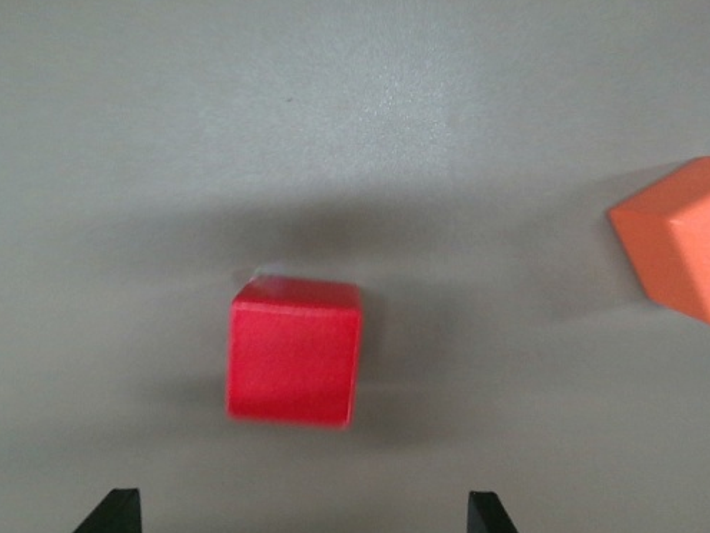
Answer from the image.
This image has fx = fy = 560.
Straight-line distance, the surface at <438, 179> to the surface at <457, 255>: 36mm.
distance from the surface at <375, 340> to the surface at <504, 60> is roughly 137mm
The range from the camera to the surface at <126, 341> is 260mm.
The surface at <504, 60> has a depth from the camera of 245mm.
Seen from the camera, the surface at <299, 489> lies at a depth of 278mm.
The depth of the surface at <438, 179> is 253mm.
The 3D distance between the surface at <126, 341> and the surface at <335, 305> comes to 112mm.
